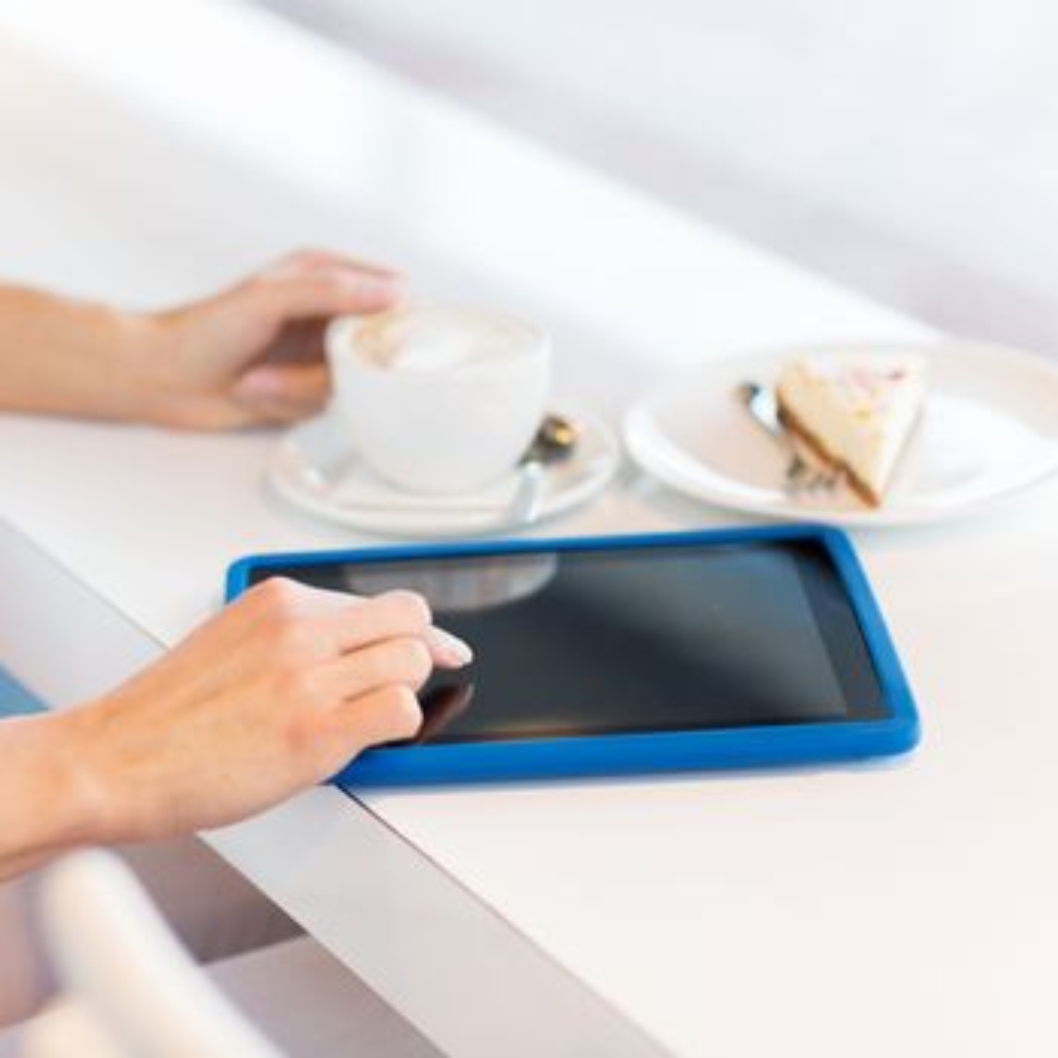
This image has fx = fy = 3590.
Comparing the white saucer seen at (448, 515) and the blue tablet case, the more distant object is the white saucer.
